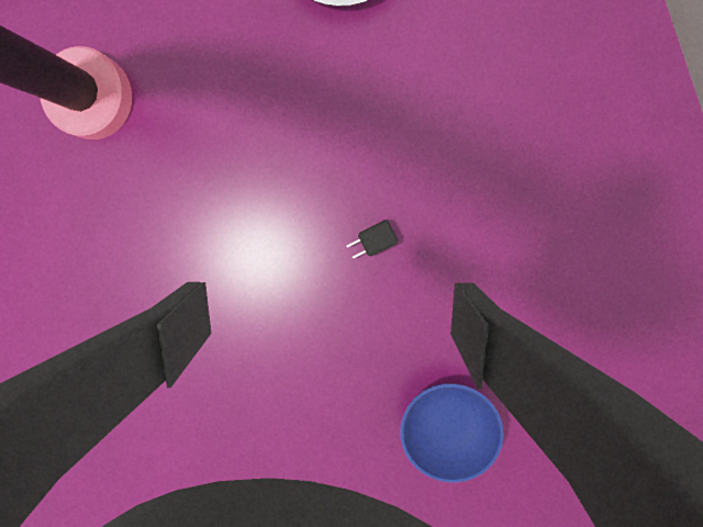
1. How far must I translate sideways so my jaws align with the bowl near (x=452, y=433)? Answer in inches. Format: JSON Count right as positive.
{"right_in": 4.4}
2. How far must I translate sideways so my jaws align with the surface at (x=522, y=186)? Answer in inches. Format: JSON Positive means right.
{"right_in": 7.0}
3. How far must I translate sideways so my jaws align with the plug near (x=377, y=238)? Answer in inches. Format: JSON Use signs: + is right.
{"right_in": 1.3}
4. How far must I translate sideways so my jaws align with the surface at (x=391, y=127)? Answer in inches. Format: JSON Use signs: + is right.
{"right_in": 1.9}
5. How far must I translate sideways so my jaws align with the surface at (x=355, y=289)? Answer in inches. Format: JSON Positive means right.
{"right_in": 0.4}
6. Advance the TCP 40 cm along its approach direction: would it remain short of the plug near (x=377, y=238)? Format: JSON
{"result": false}
